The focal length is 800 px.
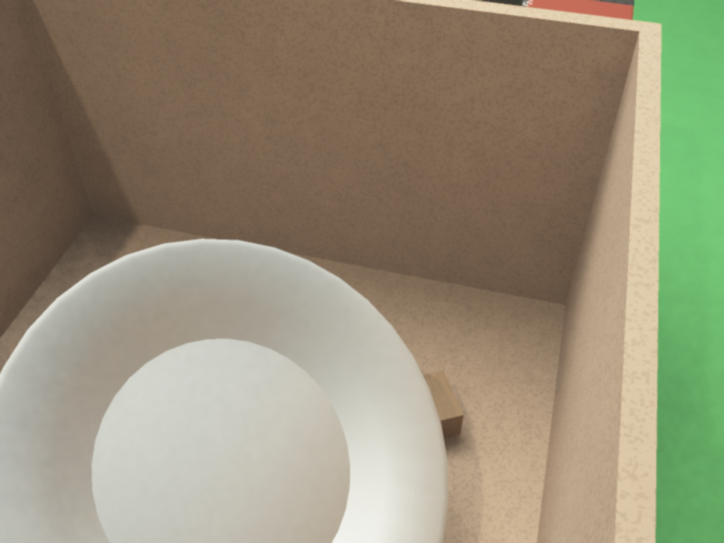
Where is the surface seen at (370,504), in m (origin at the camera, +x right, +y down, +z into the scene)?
(0.004, 0.119, 0.408)

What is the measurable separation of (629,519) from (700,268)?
5.397 ft

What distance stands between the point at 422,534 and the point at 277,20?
303 millimetres

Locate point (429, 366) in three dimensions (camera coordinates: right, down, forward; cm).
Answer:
(4.6, 6.5, 54.0)

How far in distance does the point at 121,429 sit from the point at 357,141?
0.246 meters

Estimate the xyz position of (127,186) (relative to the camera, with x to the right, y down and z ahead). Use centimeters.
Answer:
(-18.0, -6.5, 61.4)

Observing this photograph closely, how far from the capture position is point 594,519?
0.267m

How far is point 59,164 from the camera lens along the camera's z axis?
588 millimetres

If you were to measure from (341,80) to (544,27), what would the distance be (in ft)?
0.419

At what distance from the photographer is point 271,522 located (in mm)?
388

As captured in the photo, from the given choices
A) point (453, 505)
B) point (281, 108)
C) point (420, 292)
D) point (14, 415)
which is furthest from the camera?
point (420, 292)

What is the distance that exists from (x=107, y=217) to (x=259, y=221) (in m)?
0.136

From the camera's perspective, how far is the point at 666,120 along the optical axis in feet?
6.963

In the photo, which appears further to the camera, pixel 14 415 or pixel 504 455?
pixel 504 455

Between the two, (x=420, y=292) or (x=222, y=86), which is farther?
(x=420, y=292)

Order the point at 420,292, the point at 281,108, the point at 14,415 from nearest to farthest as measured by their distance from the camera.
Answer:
the point at 14,415 < the point at 281,108 < the point at 420,292

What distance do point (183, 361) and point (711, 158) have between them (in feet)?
6.252

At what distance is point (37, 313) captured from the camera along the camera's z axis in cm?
57.4

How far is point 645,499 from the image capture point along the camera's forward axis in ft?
0.767

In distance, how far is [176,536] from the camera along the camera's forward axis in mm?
367

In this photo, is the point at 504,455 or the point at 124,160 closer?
the point at 504,455

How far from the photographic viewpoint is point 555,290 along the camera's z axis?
22.54 inches

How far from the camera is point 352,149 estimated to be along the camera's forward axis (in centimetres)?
53.2
